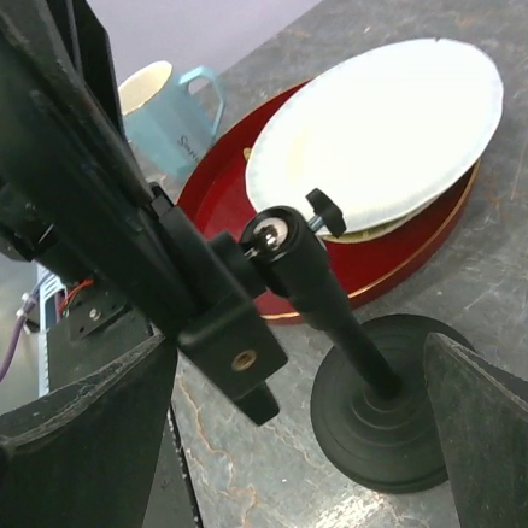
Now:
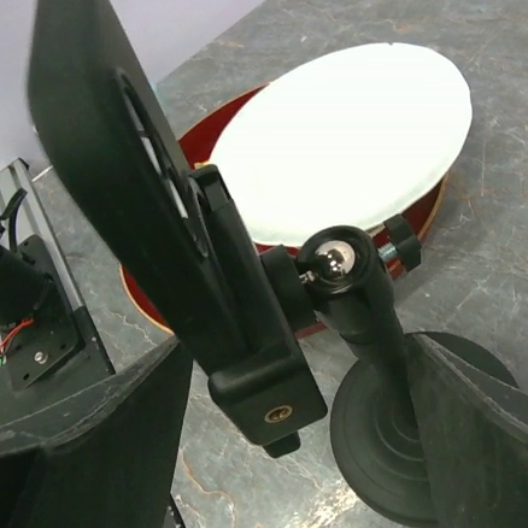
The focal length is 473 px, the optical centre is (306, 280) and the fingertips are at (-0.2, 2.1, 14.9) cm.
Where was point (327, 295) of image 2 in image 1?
[267, 264]
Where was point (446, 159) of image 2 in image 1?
[466, 161]
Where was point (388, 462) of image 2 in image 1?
[360, 432]
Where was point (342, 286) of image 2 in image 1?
[277, 254]
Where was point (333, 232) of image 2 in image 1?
[271, 211]
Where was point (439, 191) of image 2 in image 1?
[463, 190]
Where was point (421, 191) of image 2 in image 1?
[436, 189]
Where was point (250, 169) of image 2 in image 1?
[287, 157]
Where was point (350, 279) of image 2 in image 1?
[283, 248]
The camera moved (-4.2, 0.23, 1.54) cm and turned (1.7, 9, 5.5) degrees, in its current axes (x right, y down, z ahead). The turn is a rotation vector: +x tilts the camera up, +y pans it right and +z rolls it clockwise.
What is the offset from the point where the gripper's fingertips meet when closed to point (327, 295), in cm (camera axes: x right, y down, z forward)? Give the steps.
In image 1: (267, 264)
Lens distortion: small
With the camera's turn undone = (267, 264) rotated by (-1.7, -9, -5.5) degrees = (190, 285)
Disparity in x = 190 - 327 = -137 px
Pixels from centre = 190 - 306 = -116 px
Depth = (focal length * move right - pixels from centre * move ahead) / disparity = (473 * (-4.2) - (-116) * 1.54) / (-137) = (-1986.6 - (-178.64)) / (-137) = -1807.96 / (-137) = 13.2 cm
Right of the camera = (x - centre x) * depth / focal length = (327 - 306) * 13.2 / 473 = 0.6 cm
Down from the camera = (y - centre y) * depth / focal length = (295 - 280) * 13.2 / 473 = 0.4 cm
From the fingertips = (right, down, depth) - fingertips = (0.6, 0.4, 13.2) - (-0.2, 2.1, 14.9) = (0.8, -1.7, -1.7) cm
Between the fingers? no
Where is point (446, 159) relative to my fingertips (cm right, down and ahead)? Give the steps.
In image 1: (466, 161)
Lens distortion: small
With the camera's turn undone = (466, 161) rotated by (-1.7, -9, -5.5) degrees = (375, 169)
Disparity in x = 375 - 446 = -71 px
Pixels from centre = 375 - 306 = 69 px
Depth = (focal length * move right - pixels from centre * move ahead) / disparity = (473 * (-4.2) - 69 * 1.54) / (-71) = (-1986.6 - 106.26) / (-71) = -2092.86 / (-71) = 29.5 cm
Right of the camera = (x - centre x) * depth / focal length = (446 - 306) * 29.5 / 473 = 8.7 cm
Down from the camera = (y - centre y) * depth / focal length = (159 - 280) * 29.5 / 473 = -7.5 cm
From the fingertips = (right, down, depth) - fingertips = (8.7, -7.5, 29.5) - (-0.2, 2.1, 14.9) = (8.9, -9.6, 14.6) cm
Between the fingers? no
